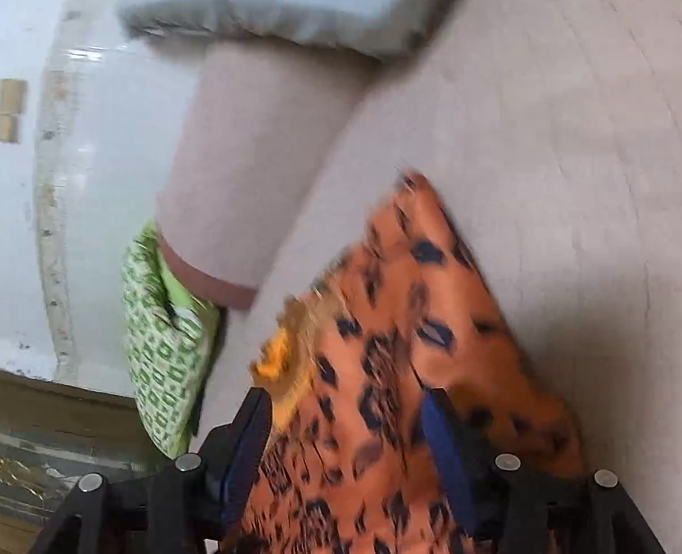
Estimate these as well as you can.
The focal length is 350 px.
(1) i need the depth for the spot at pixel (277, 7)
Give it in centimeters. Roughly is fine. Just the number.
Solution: 25
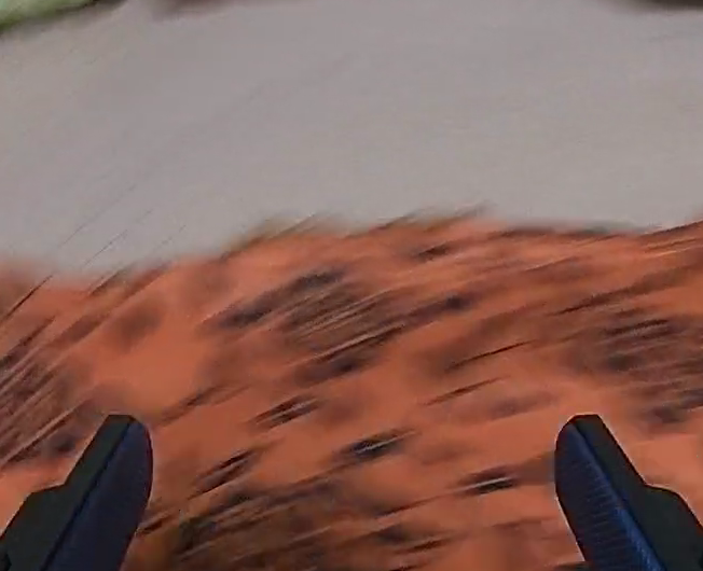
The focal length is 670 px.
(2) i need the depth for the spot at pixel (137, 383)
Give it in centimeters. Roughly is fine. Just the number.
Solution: 37
